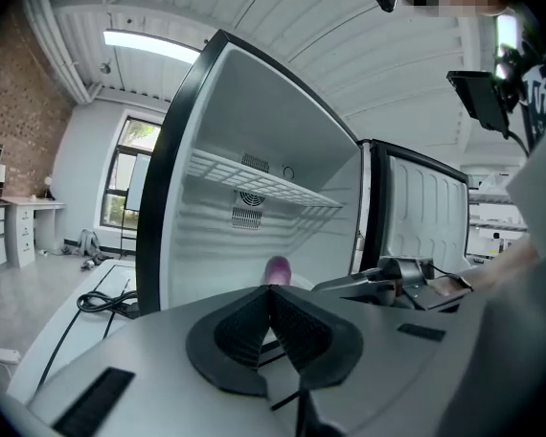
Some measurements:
camera depth of the surface at (x=189, y=213):
0.296 m
the surface at (x=307, y=94) camera range:
0.204 m
real distance the surface at (x=307, y=94) to the surface at (x=159, y=256):
0.314 m
